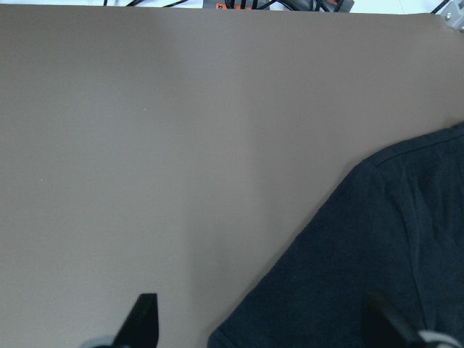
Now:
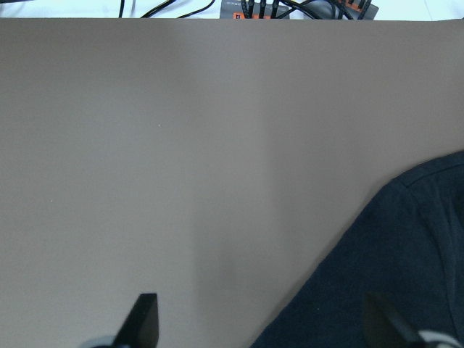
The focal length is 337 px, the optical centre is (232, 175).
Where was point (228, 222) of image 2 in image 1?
[212, 200]
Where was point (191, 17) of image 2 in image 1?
[175, 6]
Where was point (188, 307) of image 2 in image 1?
[176, 277]
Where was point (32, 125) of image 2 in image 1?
[21, 109]
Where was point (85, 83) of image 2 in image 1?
[72, 68]
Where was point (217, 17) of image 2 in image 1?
[200, 7]
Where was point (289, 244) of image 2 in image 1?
[269, 220]
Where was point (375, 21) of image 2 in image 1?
[350, 13]
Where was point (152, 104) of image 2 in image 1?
[139, 90]
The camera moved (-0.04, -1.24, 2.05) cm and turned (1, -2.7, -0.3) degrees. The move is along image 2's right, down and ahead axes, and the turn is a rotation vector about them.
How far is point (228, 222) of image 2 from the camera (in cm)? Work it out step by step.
Same point in image 1: (212, 200)
Lens distortion: small
With the camera's turn undone = (212, 200) rotated by (-1, 2.7, 0.3) degrees = (228, 206)
Disparity in y = 206 - 222 = -16 px
Pixels from centre = 206 - 175 = 31 px
Depth = (focal length * move down - pixels from centre * move ahead) / disparity = (337 * (-1.24) - 31 * 2.05) / (-16) = (-417.88 - 63.55) / (-16) = -481.43 / (-16) = 30.1 cm
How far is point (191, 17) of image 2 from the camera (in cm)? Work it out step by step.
Same point in image 1: (175, 6)
Lens distortion: small
With the camera's turn undone = (175, 6) rotated by (-1, 2.7, 0.3) degrees = (192, 14)
Disparity in y = 14 - 17 = -3 px, too small to triangulate
Depth by eye ≈ 43.4 cm
